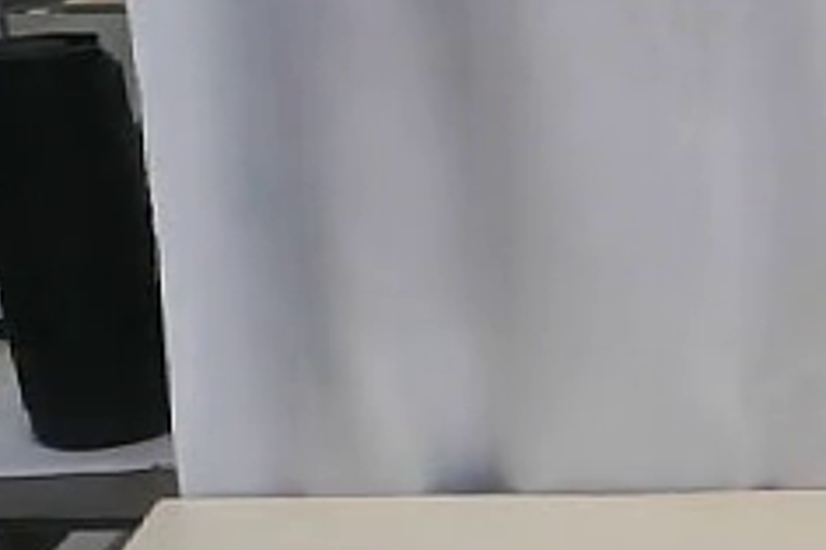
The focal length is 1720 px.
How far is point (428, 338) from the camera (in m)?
0.688
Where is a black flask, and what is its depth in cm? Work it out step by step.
Location: (71, 236)
Edge pixels: (30, 35), (115, 446)
Apparent size = √((115 − 30)² + (446 − 35)²) = 420 px
True size ≈ 18.5 cm
Depth = focal length × true size ÷ apparent size = 1720 × 18.5 ÷ 420 = 75.8 cm
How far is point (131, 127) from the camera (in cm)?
77.1
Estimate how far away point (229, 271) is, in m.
0.672
